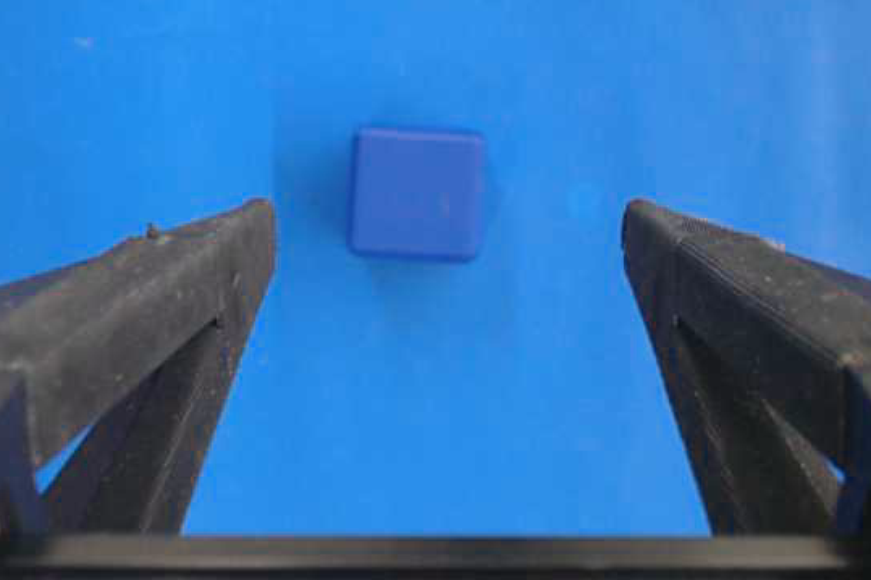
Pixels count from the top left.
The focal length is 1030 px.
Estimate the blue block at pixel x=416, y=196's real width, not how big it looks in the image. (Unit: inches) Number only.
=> 1.6
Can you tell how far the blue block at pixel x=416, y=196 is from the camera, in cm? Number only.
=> 31.0
